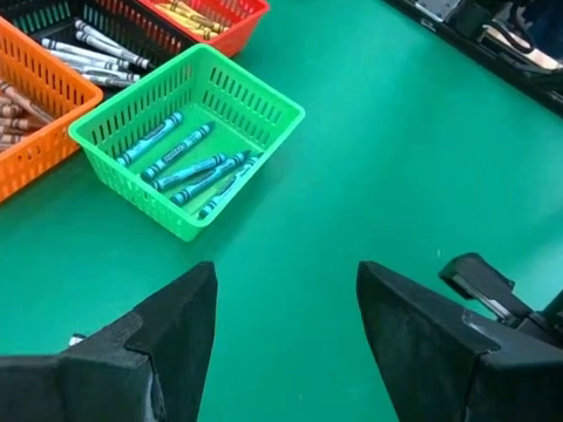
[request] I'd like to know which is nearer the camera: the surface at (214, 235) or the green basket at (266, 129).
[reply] The surface at (214, 235).
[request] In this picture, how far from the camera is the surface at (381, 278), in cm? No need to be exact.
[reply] 9 cm.
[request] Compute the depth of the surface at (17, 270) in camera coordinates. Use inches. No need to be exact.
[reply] 9 in.
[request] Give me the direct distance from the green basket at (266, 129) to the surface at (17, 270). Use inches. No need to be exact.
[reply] 9 in.
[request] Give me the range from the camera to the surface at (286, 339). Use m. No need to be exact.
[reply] 0.28 m.
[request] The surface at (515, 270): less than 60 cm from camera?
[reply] Yes.
